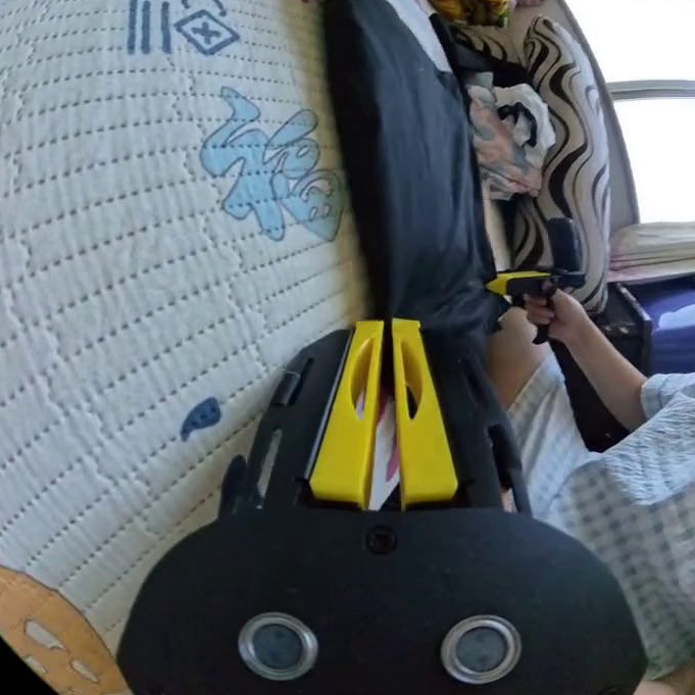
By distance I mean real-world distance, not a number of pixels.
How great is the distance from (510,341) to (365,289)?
16.32 inches

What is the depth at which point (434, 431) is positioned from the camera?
75 millimetres

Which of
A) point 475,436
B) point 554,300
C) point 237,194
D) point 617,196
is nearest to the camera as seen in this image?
point 475,436

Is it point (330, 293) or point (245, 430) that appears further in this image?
point (330, 293)

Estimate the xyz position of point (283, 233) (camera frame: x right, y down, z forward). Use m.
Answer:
(-0.030, -0.051, 0.123)

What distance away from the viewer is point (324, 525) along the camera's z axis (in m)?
0.05

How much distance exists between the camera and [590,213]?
1.534ft

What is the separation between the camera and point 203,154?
0.09 metres

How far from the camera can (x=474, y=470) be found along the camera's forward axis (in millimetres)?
63

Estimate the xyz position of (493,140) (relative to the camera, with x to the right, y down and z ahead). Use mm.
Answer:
(291, -423, 438)

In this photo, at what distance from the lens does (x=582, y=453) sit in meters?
0.33

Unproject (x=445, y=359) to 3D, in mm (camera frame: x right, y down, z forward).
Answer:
(33, 5, 95)

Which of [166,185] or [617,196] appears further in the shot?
[617,196]

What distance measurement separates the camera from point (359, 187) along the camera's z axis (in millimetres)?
152

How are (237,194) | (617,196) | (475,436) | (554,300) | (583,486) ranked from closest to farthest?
(475,436)
(237,194)
(583,486)
(554,300)
(617,196)

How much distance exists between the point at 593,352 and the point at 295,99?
51.5 cm

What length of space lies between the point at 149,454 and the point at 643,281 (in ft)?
4.01

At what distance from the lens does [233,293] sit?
0.11 meters

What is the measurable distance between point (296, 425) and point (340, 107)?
0.581ft

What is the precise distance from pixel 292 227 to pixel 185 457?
106mm

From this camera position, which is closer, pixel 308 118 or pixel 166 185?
pixel 166 185

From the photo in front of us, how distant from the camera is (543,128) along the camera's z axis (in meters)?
0.39

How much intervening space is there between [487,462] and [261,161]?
143 mm
